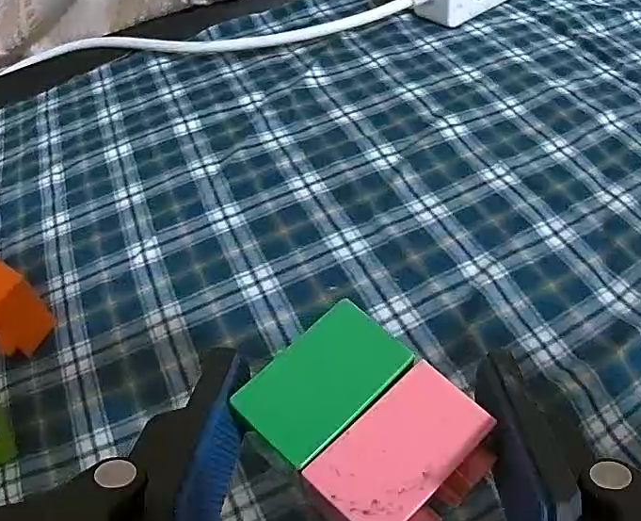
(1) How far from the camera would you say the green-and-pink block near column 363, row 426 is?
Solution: Approximately 10 centimeters
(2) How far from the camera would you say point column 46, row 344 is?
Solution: Approximately 21 centimeters
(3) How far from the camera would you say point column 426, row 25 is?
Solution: Approximately 34 centimeters
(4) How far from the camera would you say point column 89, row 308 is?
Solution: Approximately 22 centimeters
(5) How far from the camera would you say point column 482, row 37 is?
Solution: Approximately 33 centimeters
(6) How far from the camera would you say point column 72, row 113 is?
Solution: Approximately 31 centimeters
